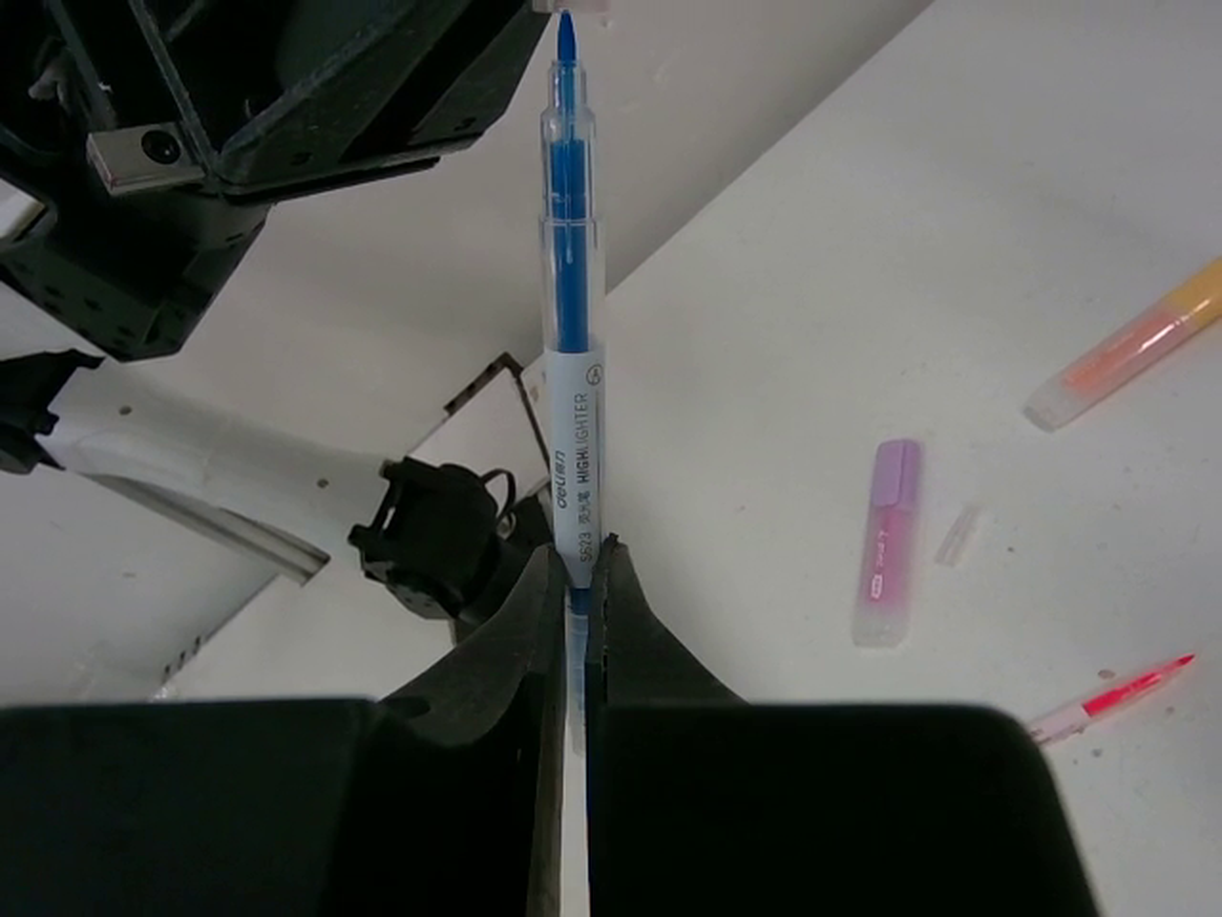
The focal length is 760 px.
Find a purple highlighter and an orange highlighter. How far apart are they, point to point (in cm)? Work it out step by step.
Purple highlighter: pixel (881, 621), depth ≈ 37.5 cm
Orange highlighter: pixel (1190, 306), depth ≈ 35.4 cm
Gap in the image plane ≈ 20.8 cm
Depth gap = 37.5 - 35.4 = 2.1 cm
Distance = sqrt(gap in the image plane^2 + depth gap^2) = sqrt(20.8^2 + 2.1^2) = 20.9 cm
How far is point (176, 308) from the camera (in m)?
0.264
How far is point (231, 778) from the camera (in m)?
0.032
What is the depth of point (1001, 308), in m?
0.439
